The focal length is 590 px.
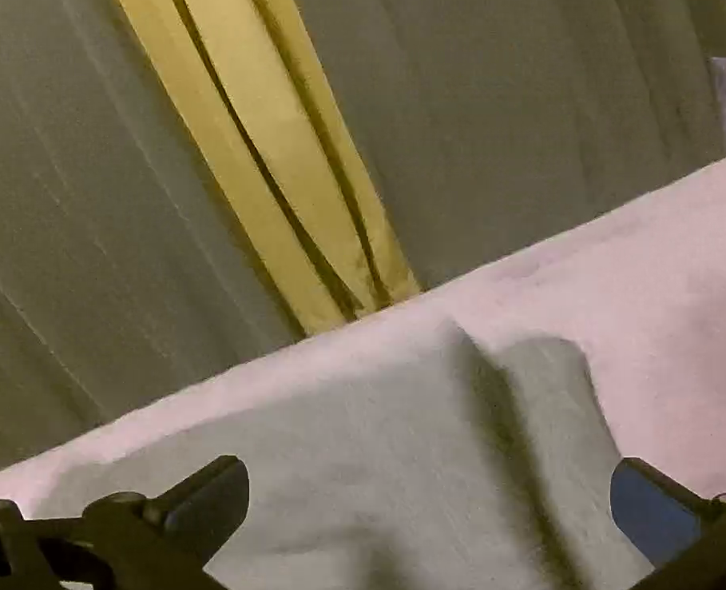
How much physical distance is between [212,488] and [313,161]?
957 mm

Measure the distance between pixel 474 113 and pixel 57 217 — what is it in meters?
0.80

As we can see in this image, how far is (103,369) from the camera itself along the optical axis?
121.3cm

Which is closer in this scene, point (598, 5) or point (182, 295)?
point (598, 5)

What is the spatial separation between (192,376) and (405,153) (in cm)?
63.8

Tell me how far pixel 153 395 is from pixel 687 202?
1150 millimetres

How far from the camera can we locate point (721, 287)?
0.30m

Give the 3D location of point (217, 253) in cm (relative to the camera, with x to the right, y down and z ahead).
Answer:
(-27.5, -7.9, 110.5)

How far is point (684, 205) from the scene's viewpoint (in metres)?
0.39

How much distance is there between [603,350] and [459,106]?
2.586 feet

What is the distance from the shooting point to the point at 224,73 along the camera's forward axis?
3.123 ft

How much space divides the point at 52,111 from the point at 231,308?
1.704 feet

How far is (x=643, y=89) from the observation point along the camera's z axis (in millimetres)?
989

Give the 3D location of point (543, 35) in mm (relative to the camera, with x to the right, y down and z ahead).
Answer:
(307, -462, 949)

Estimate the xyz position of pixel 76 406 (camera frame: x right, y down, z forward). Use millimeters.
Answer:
(-670, 247, 1255)

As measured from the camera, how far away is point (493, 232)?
3.662ft

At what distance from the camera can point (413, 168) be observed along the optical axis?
1056 millimetres

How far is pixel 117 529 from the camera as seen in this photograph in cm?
8.2

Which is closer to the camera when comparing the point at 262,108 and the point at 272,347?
the point at 262,108

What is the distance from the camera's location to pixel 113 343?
118.2cm
